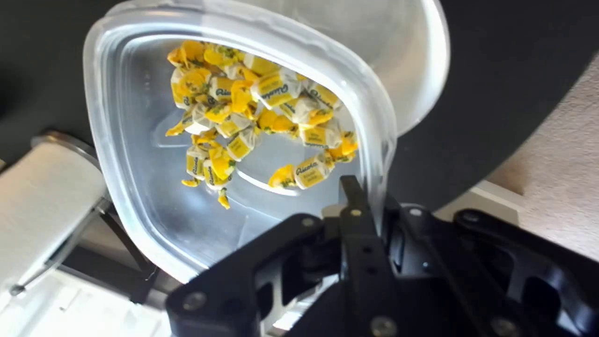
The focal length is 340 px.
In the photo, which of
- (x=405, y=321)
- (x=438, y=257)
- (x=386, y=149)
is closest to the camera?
(x=405, y=321)

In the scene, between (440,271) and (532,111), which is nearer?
(440,271)

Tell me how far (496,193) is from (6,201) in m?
1.376

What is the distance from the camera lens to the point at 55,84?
0.449 metres

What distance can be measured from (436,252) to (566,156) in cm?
126.7

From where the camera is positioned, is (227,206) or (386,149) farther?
(227,206)

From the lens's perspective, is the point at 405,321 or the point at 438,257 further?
the point at 438,257

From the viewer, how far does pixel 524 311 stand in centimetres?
7.3

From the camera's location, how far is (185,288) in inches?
3.54

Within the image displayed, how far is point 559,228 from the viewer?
131.8cm

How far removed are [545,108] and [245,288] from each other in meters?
0.300

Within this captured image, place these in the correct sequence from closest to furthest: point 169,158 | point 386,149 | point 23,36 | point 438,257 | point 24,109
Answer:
point 438,257 < point 386,149 < point 169,158 < point 23,36 < point 24,109

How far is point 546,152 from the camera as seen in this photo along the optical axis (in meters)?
1.094

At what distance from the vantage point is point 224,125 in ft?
0.614

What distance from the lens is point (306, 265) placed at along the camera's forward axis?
0.121m

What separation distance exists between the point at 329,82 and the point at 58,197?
45.2 cm

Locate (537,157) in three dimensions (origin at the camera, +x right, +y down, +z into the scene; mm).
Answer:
(773, -39, 1124)

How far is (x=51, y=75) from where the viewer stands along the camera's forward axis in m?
0.435

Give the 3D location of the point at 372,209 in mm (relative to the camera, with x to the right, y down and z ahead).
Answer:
(32, 18, 152)

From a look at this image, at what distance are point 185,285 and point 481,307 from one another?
0.070 metres

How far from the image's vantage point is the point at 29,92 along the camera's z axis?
479 millimetres

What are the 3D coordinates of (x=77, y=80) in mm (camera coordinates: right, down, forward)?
(-279, -111, 429)
